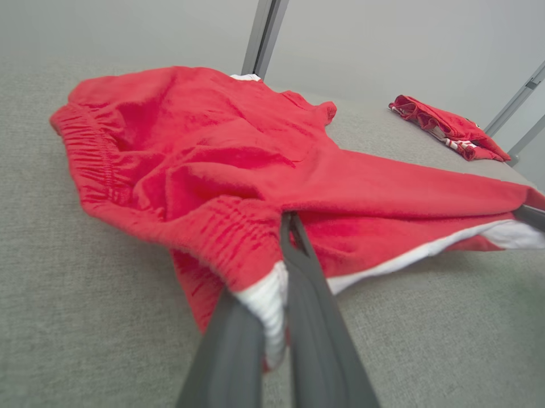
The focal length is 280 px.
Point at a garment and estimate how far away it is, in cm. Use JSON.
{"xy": [450, 128], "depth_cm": 45.6}
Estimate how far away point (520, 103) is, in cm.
123.6
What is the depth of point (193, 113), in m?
0.237
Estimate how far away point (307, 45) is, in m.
0.698
